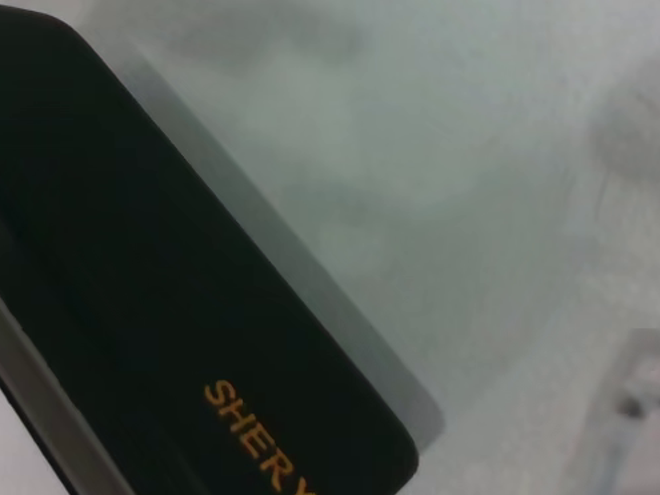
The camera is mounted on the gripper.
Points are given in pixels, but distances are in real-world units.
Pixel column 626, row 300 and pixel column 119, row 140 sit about 0.140 m from each other.
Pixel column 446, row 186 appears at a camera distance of 0.230 m.
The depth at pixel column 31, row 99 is 0.198 m.
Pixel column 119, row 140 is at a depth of 0.208 m.
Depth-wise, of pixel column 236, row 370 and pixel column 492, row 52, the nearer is pixel column 236, row 370.
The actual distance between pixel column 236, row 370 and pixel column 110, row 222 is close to 0.045 m.
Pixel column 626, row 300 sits 0.217 m from the camera.
